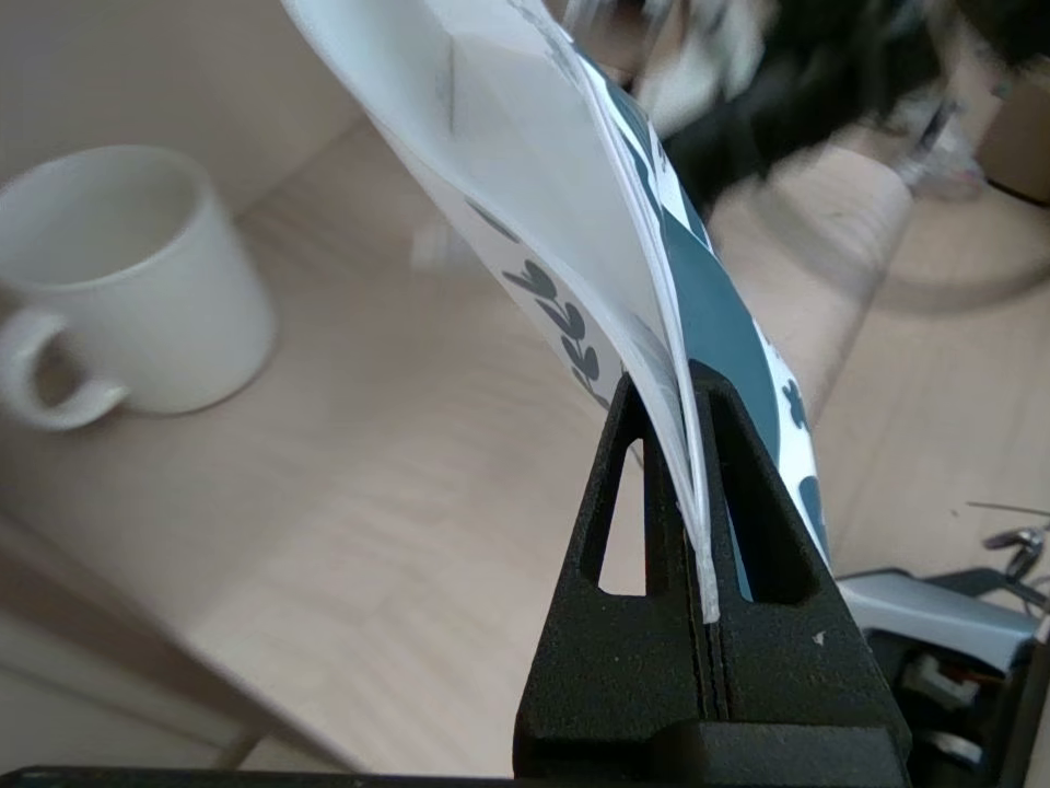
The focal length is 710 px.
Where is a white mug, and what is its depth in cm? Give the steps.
Location: (102, 236)
Edges: (102, 147), (140, 410)
Size in the image = √((140 − 102)² + (410 − 147)²) = 266 px
Actual size ≈ 12.7 cm
Depth = focal length × actual size ÷ size in the image = 710 × 12.7 ÷ 266 = 33.9 cm
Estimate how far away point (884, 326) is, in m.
1.370
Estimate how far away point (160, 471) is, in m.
0.341
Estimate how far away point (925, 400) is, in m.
1.269
